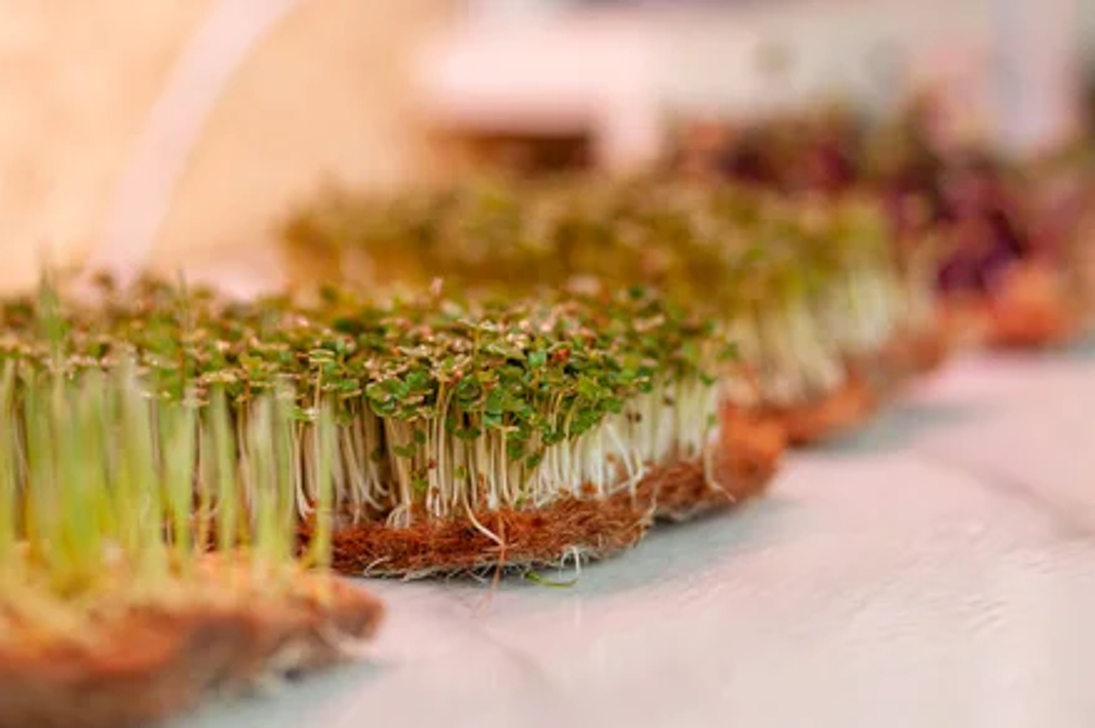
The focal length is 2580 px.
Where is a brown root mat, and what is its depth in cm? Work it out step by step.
Location: (495, 539)
Edge pixels: (335, 557), (649, 522)
Apparent size = sqrt((649 - 335)**2 + (557 - 522)**2) = 316 px
Real size ~ 5.0 cm
Depth = focal length * real size / apparent size = 2580 * 5.0 / 316 = 40.8 cm
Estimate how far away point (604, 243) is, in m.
0.521
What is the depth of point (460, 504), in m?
0.408
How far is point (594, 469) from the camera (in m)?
0.418
